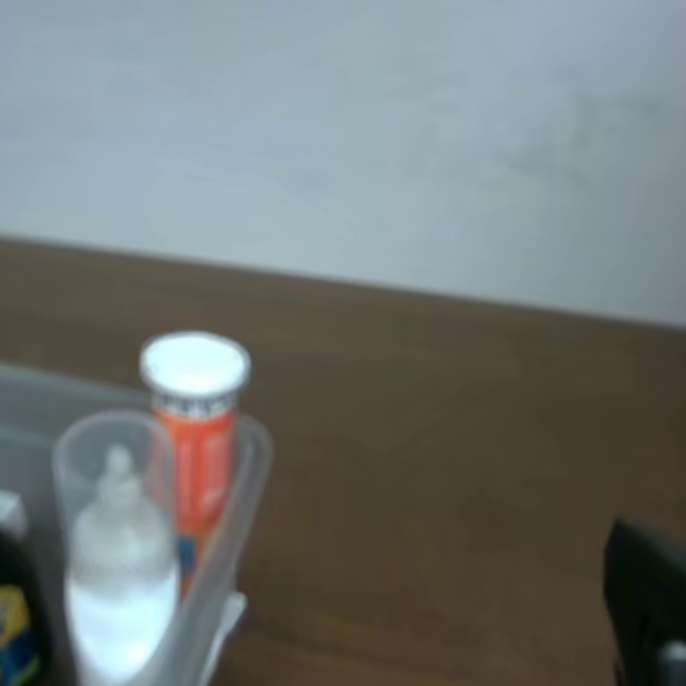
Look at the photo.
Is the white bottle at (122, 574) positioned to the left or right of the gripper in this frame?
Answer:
left
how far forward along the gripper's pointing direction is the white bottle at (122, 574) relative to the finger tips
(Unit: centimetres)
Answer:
5.3 cm
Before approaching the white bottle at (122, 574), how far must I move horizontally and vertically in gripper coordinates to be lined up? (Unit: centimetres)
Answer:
left by 3.7 cm, down by 5.5 cm
